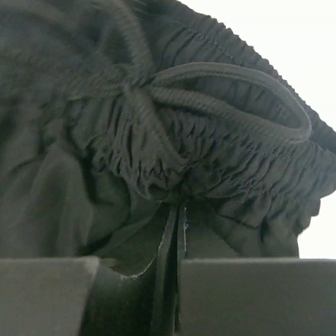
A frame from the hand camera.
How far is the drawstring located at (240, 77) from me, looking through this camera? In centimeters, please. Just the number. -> 12.2
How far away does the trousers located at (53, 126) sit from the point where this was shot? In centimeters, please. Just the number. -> 14.1
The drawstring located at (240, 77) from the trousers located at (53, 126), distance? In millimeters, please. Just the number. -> 81
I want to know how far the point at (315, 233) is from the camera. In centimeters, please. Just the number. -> 17.2
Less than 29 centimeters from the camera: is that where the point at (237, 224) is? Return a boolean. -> true
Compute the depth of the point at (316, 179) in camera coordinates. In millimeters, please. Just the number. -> 130
